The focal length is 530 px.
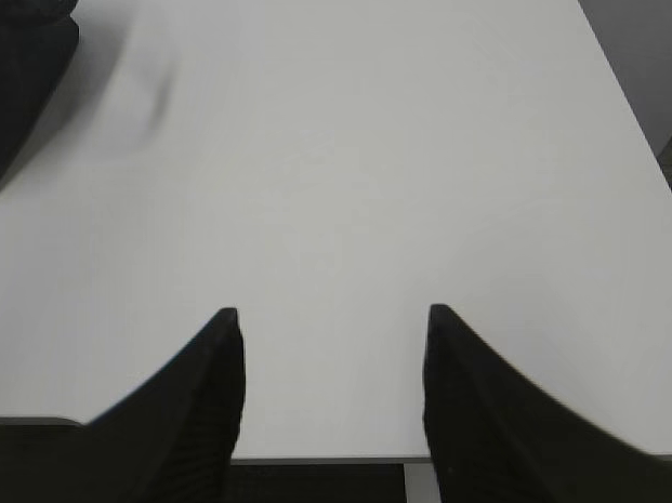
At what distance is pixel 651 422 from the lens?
1.027 ft

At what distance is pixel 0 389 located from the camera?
0.320m

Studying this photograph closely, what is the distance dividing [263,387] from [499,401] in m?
0.259

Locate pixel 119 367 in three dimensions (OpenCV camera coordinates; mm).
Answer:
(-132, 70, 329)

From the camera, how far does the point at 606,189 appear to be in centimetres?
41.0

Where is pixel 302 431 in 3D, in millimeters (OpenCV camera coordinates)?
(-19, 103, 311)

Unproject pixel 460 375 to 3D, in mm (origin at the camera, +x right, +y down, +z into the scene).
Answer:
(21, 21, 92)

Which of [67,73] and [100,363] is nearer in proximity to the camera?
[100,363]

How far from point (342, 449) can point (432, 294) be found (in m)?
0.116

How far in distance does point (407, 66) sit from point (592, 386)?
31.6 centimetres

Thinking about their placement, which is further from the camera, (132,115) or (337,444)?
(132,115)

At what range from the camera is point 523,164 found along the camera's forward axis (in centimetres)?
42.4

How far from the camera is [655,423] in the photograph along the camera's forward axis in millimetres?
313

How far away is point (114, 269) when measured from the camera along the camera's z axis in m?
0.366

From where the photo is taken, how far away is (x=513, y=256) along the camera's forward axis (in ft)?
1.237

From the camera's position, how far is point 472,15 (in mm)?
535

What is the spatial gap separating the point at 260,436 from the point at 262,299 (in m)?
0.088

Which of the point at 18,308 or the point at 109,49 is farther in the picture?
the point at 109,49

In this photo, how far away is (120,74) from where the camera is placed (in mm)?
474

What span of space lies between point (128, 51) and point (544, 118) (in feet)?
1.252
